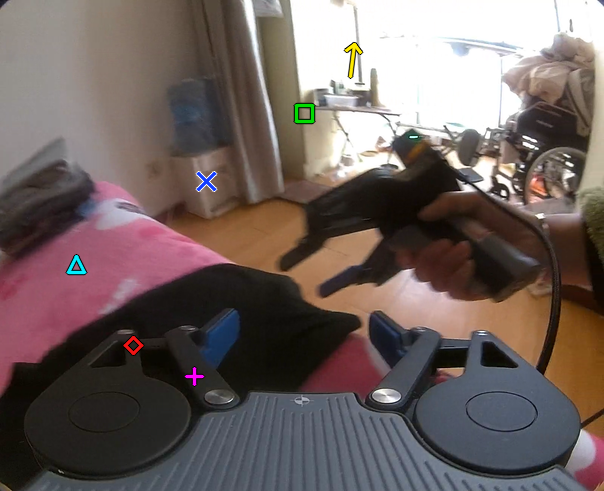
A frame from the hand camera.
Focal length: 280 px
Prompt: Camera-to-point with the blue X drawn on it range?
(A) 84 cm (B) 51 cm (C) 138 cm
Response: (C)

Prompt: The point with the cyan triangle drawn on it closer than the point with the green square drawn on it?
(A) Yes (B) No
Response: (A)

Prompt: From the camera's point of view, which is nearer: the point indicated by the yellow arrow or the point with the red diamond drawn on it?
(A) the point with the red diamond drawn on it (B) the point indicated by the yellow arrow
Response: (A)

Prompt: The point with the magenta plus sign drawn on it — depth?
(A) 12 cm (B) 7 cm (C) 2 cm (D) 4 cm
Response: (B)

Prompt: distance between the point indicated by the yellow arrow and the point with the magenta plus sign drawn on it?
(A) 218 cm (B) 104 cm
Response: (A)

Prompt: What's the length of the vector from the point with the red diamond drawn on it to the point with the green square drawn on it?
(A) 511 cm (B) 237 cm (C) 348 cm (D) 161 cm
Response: (D)

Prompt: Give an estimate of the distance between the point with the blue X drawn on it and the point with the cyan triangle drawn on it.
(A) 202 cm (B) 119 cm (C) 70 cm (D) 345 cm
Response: (B)

